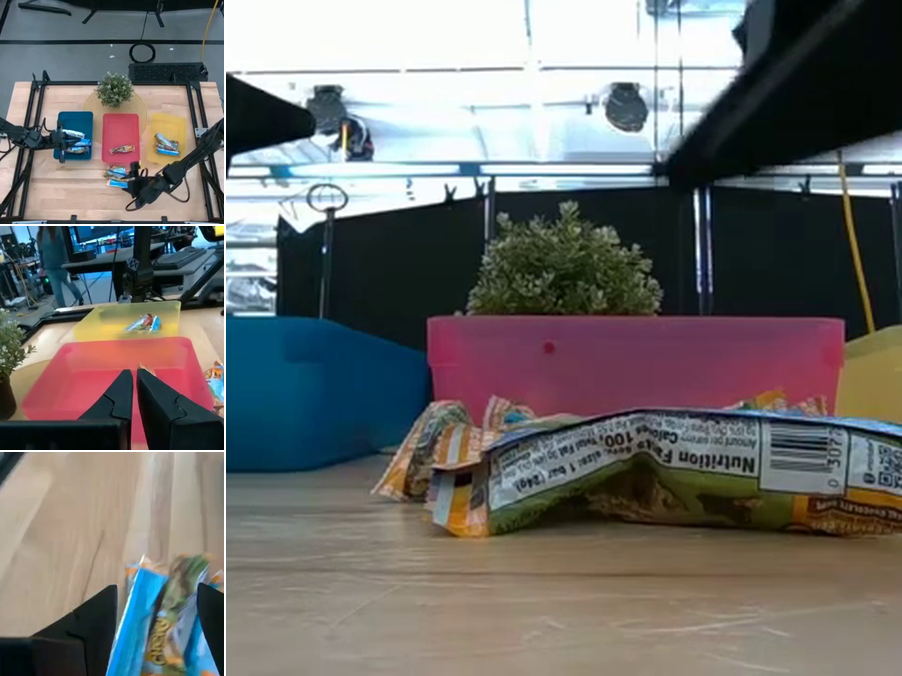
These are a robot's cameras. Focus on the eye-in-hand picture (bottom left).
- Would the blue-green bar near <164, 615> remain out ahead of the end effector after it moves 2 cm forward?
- yes
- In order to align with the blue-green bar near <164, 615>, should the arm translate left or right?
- right
